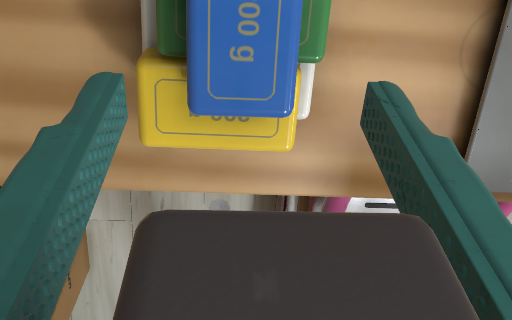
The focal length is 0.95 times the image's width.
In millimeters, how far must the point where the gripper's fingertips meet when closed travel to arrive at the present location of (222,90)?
78

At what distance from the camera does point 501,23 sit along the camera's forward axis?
34.9 cm

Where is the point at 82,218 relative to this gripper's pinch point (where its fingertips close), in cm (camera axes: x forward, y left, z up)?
(-5.1, 3.8, -3.5)

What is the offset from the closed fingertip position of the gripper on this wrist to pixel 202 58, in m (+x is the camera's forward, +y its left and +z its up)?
(0.068, 0.022, 0.028)

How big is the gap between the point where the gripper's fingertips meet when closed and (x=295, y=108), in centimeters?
12.4

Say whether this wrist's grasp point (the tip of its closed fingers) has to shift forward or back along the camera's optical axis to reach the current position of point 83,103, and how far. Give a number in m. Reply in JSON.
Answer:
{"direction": "back", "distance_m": 0.028}

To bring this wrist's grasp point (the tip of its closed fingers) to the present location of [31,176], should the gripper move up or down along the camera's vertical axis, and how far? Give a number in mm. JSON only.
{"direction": "down", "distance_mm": 24}

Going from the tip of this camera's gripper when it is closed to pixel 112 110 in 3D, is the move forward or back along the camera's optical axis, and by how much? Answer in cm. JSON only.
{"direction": "back", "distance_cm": 2.5}

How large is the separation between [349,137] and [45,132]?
0.288m

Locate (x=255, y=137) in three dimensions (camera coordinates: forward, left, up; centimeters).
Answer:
(29.4, 0.0, 1.4)

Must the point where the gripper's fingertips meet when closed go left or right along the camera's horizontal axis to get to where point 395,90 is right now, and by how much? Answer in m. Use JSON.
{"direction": "right", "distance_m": 0.048}

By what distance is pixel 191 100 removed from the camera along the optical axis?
246 millimetres

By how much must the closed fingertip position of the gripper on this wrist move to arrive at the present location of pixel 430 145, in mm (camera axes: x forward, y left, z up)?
(-39, -49, -17)

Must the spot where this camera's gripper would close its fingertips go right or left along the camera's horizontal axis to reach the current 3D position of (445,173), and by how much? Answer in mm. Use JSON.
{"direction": "right", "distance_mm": 49}

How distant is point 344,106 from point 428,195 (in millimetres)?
263

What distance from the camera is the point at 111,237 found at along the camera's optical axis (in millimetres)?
1336

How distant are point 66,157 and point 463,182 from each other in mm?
93

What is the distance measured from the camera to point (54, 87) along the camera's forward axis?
0.354 m

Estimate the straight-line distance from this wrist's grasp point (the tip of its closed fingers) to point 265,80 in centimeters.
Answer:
7.7

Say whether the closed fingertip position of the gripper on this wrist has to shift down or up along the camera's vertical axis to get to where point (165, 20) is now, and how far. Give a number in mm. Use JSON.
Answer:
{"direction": "up", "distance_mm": 54}
